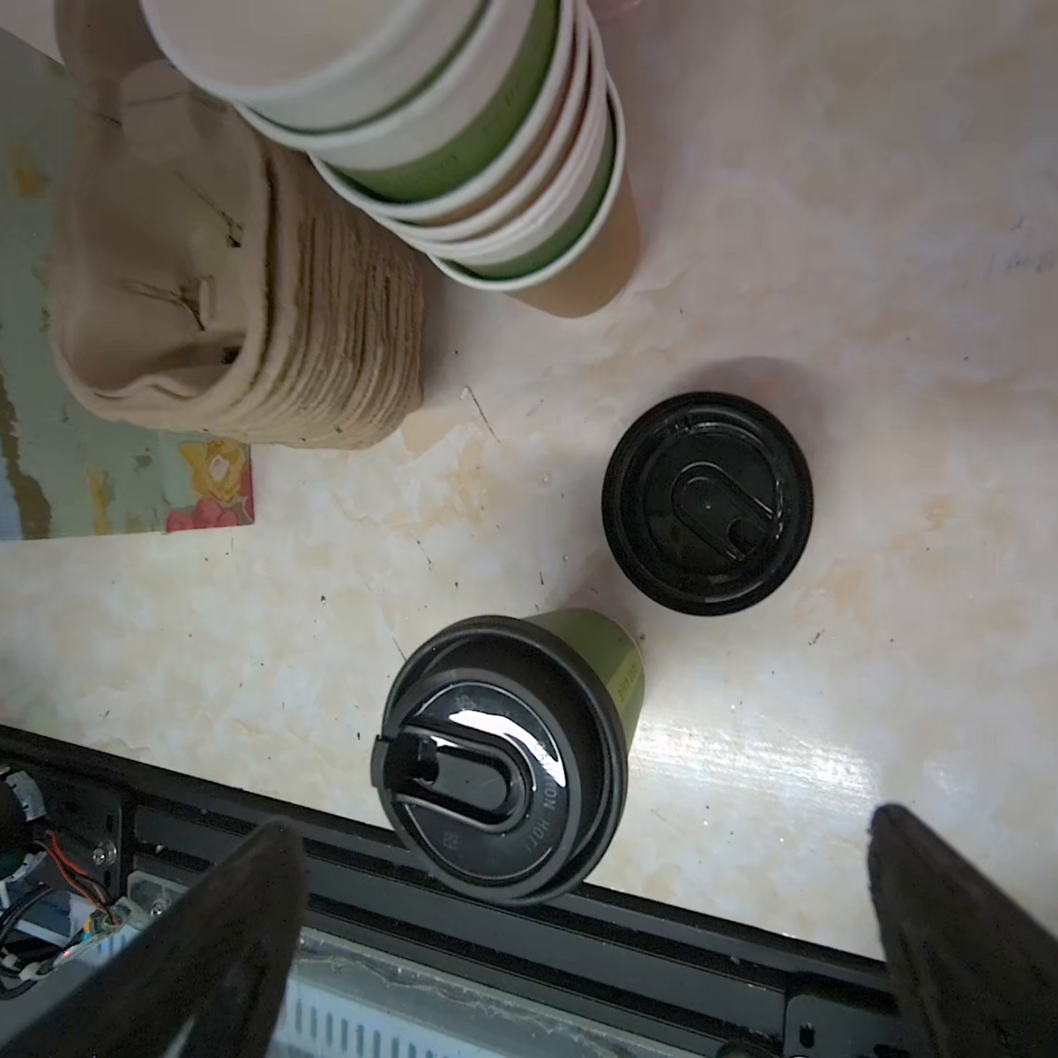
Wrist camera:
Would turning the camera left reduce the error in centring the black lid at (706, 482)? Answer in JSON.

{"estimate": "no"}

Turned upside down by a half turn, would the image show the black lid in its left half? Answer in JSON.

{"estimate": "yes"}

